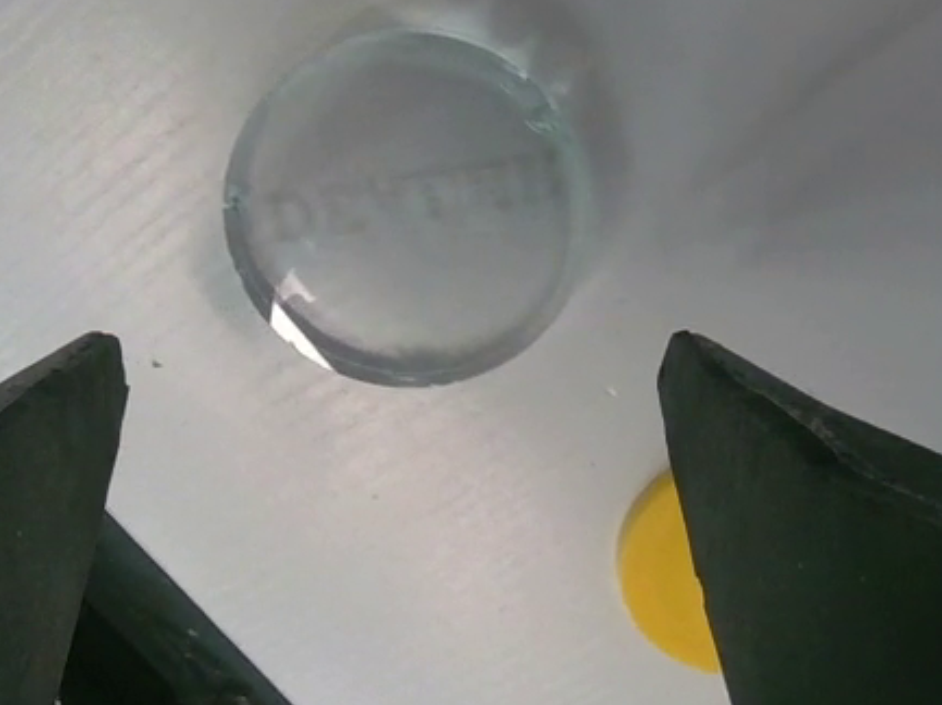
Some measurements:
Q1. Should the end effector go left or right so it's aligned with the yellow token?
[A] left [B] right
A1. B

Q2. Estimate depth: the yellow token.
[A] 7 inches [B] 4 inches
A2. A

